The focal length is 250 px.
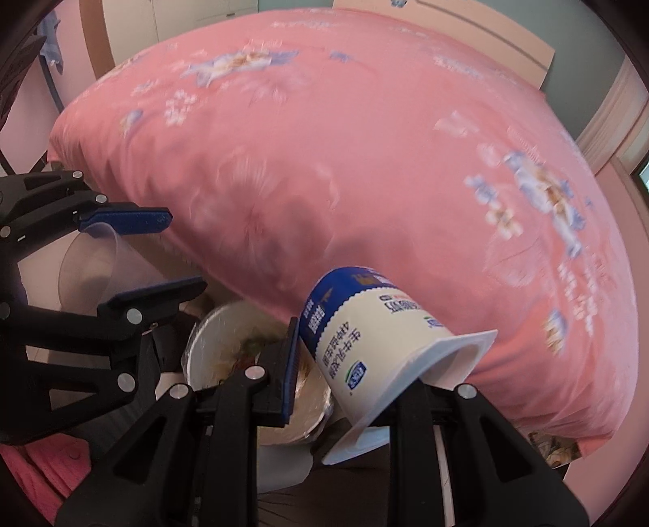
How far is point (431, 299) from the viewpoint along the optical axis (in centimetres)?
18.9

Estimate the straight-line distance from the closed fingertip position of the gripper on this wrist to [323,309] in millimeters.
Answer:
41

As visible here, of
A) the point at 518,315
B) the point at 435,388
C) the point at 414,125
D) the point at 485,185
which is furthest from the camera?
the point at 414,125

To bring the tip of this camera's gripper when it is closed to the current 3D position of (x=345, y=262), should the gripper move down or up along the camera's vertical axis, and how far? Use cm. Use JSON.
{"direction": "up", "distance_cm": 3.9}

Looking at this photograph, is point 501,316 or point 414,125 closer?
point 501,316

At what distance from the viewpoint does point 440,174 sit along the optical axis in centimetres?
22.1

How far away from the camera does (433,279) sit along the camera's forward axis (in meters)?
0.19

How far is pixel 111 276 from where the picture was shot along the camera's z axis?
0.08 m

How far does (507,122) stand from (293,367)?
0.61 m

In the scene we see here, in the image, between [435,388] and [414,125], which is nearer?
[435,388]

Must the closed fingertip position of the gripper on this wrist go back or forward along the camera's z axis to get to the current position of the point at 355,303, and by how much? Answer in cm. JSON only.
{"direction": "back", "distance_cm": 4.2}

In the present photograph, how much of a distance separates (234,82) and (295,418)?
57.1 centimetres

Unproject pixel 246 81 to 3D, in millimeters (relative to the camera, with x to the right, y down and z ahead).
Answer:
(-110, -269, 279)

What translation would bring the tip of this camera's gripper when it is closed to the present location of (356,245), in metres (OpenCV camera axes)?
(0.027, -0.052, 0.069)

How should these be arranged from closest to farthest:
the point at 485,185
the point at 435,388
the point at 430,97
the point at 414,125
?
the point at 435,388
the point at 485,185
the point at 414,125
the point at 430,97

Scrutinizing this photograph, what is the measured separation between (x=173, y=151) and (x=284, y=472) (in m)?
0.73

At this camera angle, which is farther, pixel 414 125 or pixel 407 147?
pixel 414 125

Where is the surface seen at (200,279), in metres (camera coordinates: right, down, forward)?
(-0.062, 0.007, 0.118)

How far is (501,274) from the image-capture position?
0.18 metres

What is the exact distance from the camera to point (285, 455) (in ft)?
1.67

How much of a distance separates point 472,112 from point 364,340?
49.8 cm

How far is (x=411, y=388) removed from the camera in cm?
6.8

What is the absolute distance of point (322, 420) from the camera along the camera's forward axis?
1.092 feet

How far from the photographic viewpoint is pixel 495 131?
32.0 cm

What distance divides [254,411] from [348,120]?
285 millimetres

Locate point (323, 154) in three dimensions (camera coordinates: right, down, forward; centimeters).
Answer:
(0.1, -10.3, 21.6)

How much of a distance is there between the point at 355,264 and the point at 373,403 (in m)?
0.14
